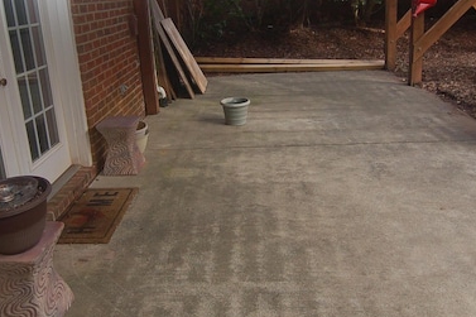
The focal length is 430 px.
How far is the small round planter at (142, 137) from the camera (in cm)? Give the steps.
Opposite edges: (142, 120), (142, 153)
Real size ≈ 30.1 cm
Size in the image = 153 − 120 = 33 px
Distance = focal length × real size ÷ size in the image = 430 × 30.1 ÷ 33 = 392.2 cm
